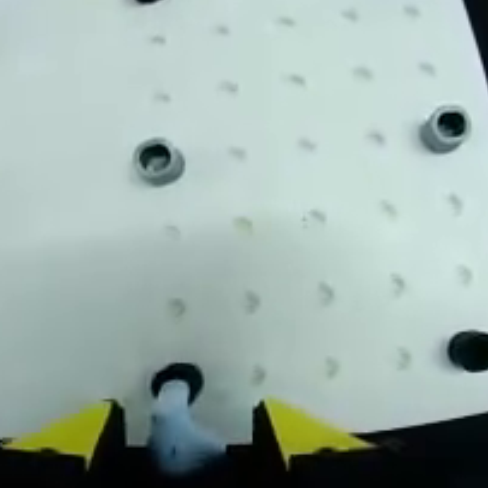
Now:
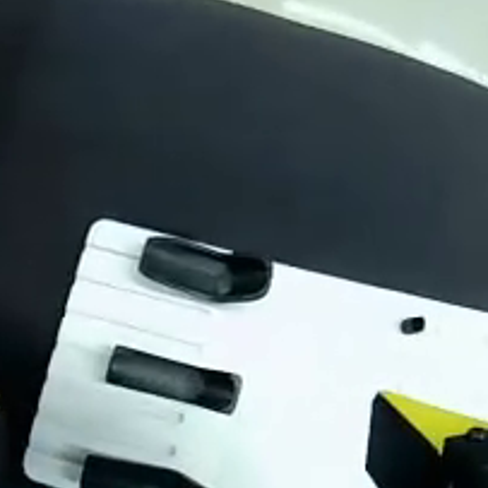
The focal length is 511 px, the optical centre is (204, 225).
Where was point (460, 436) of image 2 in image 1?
on the gripper
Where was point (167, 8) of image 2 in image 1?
out of view
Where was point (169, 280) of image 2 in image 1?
out of view
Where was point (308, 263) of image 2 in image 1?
out of view
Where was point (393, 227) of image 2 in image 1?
out of view
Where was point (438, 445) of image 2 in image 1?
on the gripper
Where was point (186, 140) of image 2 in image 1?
out of view
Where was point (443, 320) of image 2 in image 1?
out of view
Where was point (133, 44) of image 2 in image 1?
out of view
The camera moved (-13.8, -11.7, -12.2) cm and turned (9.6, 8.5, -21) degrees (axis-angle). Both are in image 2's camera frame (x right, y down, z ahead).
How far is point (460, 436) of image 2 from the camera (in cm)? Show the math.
Same point in image 1: it moves with the camera, so can't triangulate
Depth ≈ 8.1 cm
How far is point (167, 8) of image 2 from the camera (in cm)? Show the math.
Same point in image 1: out of view, so can't triangulate
Depth ≈ 35.0 cm
